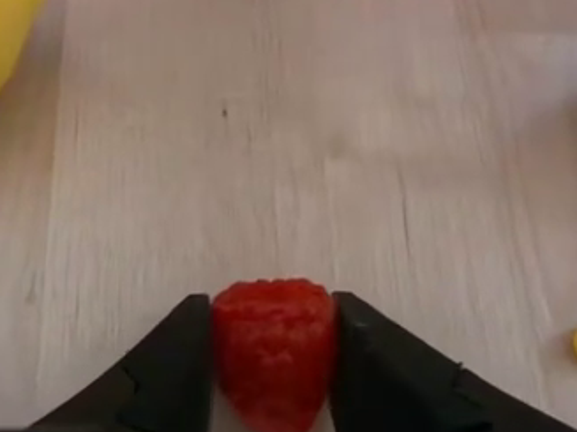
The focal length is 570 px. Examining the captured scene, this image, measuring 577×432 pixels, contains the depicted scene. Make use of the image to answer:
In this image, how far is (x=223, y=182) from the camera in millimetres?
119

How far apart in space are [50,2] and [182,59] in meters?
0.035

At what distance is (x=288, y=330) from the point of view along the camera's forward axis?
89 mm

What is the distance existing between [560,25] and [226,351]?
114mm

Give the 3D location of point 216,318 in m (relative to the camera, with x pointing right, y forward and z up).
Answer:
(-0.012, 0.093, -0.017)

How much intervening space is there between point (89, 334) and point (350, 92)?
7.6 cm

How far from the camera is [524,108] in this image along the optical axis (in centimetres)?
13.6

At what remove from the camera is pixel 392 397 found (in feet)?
0.239

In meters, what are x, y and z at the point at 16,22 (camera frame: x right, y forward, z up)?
(-0.050, 0.101, 0.036)

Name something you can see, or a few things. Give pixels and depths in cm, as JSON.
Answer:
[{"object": "small red strawberry", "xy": [270, 350], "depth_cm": 8.9}]

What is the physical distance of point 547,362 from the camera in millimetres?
117

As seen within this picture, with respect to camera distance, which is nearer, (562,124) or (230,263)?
(230,263)

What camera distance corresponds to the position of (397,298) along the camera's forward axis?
11.6 cm

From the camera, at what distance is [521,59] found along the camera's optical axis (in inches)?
5.53

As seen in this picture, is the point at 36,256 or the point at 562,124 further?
the point at 562,124

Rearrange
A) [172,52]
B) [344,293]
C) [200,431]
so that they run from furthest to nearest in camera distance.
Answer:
[172,52] > [344,293] > [200,431]

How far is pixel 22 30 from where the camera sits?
10.4 centimetres

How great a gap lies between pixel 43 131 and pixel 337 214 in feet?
0.213
